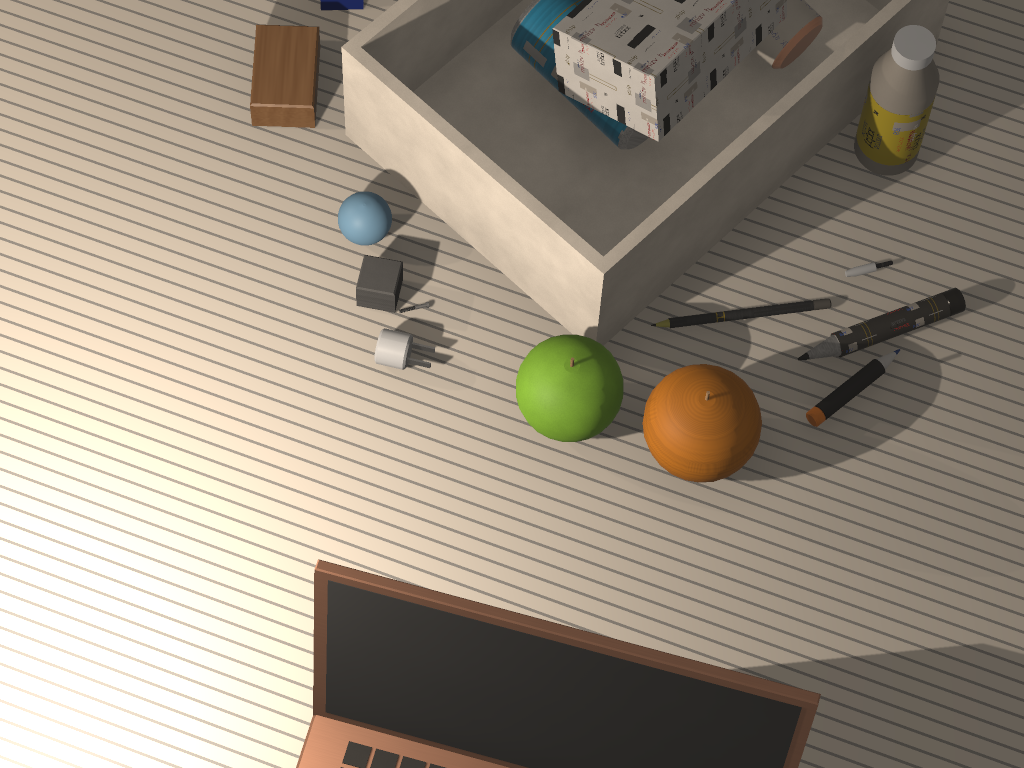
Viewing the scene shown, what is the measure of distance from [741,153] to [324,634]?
0.47 meters

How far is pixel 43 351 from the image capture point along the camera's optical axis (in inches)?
82.28

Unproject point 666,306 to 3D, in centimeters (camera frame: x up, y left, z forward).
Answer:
(5.7, -11.3, 212.0)

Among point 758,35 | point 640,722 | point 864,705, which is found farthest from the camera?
point 758,35

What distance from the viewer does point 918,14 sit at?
7.019 ft

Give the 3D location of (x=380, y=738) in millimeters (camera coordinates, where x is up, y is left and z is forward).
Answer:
(-239, 89, 1953)

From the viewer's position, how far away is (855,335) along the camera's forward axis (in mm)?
2093

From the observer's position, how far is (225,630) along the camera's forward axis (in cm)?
199.7

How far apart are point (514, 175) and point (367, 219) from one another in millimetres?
127

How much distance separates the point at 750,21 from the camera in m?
2.10

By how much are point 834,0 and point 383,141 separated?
14.96 inches

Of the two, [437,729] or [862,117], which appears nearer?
[437,729]

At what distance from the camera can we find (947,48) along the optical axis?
222.7 cm

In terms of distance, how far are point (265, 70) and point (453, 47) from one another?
144 mm

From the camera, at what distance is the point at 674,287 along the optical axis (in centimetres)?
212.7

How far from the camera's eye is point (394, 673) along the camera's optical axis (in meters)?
1.88

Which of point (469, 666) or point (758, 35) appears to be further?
point (758, 35)
